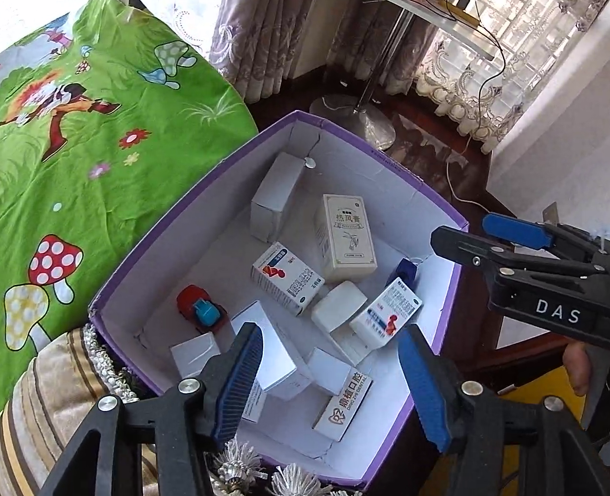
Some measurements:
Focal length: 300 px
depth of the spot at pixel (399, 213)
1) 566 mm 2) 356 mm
2)
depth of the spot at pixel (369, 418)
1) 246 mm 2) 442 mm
1)
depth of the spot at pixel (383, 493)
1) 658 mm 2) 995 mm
1)
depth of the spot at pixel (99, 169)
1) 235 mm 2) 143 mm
1)
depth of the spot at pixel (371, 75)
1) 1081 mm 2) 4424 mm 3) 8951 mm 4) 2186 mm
1)
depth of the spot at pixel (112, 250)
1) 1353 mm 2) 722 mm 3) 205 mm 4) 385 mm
3)
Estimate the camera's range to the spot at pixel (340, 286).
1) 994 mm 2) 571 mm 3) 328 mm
3)
